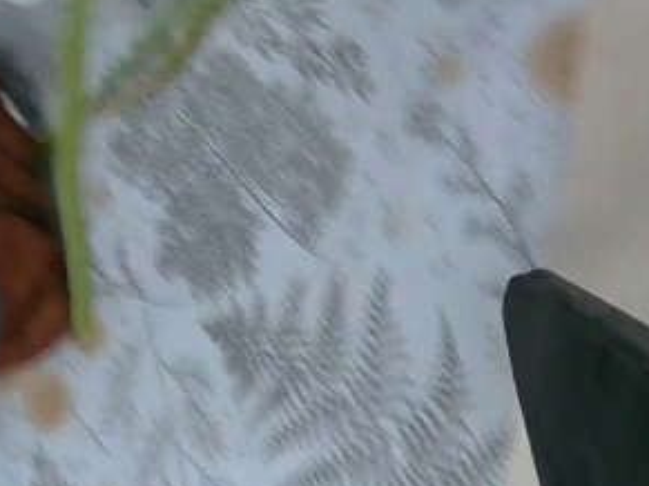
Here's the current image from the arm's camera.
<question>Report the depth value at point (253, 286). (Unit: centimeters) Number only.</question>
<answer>41.5</answer>
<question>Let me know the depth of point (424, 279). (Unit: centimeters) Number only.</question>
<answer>37.9</answer>
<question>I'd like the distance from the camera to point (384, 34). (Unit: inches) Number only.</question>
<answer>16.0</answer>
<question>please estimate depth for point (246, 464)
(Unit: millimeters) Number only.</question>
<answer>402</answer>
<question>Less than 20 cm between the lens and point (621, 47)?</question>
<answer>no</answer>
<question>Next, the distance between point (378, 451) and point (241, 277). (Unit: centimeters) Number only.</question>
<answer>9.5</answer>
